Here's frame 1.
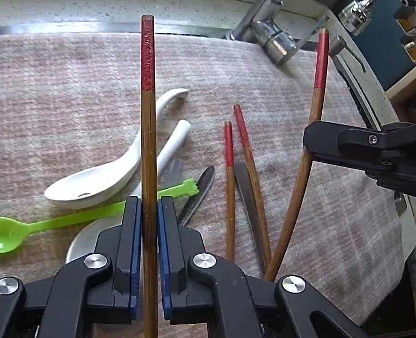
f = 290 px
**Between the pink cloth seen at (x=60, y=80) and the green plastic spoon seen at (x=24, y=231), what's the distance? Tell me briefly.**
Looks like 135 millimeters.

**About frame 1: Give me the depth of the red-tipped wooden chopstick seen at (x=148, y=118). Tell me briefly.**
Somewhere near 126 millimeters.

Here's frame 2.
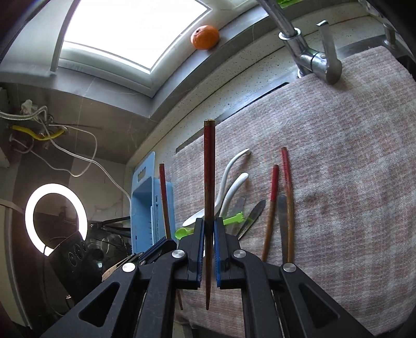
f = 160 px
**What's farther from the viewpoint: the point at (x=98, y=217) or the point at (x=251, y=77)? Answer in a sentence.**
I think the point at (x=98, y=217).

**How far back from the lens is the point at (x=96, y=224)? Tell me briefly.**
484 millimeters.

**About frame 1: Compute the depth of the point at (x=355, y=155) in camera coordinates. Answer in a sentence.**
It's 138 millimeters away.

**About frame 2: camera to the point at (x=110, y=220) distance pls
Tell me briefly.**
547 millimeters from the camera.

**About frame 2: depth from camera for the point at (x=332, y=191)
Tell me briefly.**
140 millimeters, roughly.

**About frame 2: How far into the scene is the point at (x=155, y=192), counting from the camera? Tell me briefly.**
Depth: 344 millimeters.

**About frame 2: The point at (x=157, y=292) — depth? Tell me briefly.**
51 millimeters or so.

